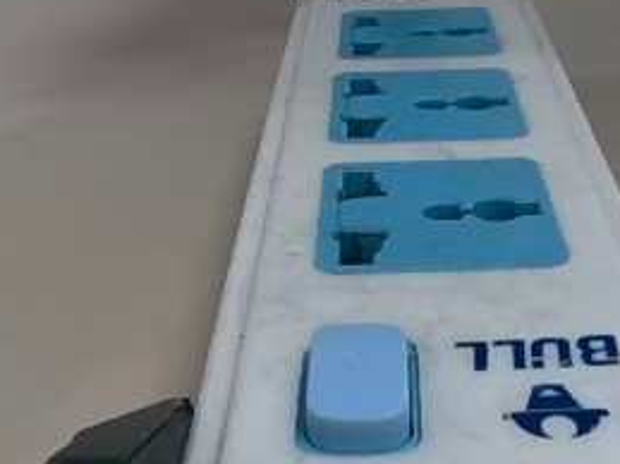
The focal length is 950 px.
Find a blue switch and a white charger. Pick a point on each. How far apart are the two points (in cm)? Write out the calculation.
Blue switch: at (357, 381), depth ≈ 9.6 cm
White charger: at (465, 460), depth ≈ 9.1 cm
Difference across the image ≈ 1.3 cm
Depth difference = 9.6 − 9.1 = 0.5 cm
Total distance = √(difference across the image² + depth difference²) = √(1.3² + 0.5²) = 1.4 cm
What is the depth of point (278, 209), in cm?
13.7
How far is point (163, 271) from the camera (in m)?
0.184
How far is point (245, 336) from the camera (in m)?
0.111
